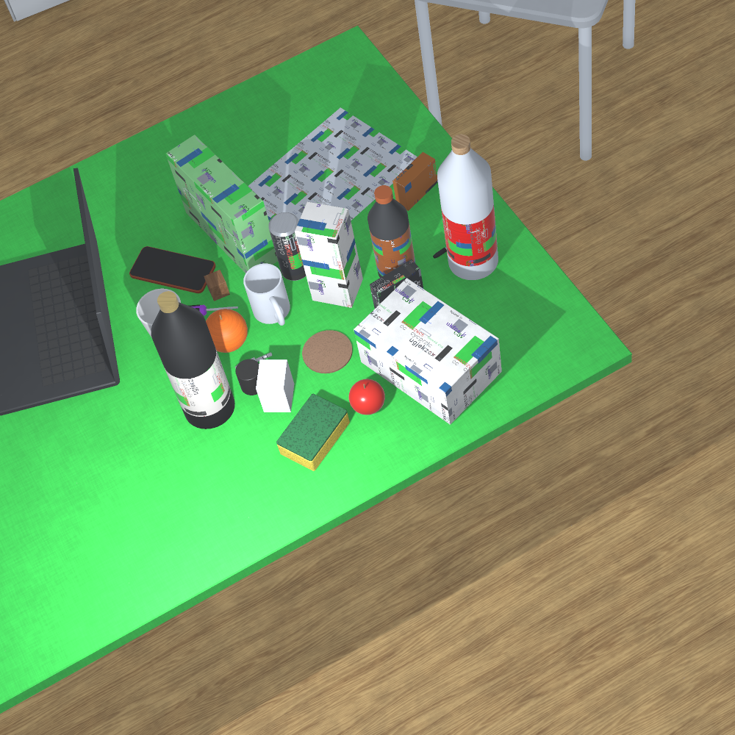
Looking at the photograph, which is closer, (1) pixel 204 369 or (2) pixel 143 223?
(1) pixel 204 369

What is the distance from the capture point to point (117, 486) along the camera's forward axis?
2.512m

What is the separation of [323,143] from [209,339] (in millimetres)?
625

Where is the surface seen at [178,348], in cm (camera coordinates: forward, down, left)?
(235.8, -2.9, 29.2)

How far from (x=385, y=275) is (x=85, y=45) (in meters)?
1.825

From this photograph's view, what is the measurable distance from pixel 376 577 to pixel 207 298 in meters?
0.749

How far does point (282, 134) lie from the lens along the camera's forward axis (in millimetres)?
2899

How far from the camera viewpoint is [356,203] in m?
2.782

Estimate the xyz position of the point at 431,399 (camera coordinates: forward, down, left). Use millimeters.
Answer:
(2481, 52, -103)

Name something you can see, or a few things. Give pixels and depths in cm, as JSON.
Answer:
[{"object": "cylinder", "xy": [248, 375], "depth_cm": 254.3}]

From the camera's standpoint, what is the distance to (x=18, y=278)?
2.768m

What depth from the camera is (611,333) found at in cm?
255.9

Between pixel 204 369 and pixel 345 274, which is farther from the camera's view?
pixel 345 274

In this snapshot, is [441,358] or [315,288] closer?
[441,358]

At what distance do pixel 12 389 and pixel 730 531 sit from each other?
144.3cm

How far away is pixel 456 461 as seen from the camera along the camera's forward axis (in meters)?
3.239

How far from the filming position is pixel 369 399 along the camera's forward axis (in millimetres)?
2488

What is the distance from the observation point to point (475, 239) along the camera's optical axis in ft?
8.402
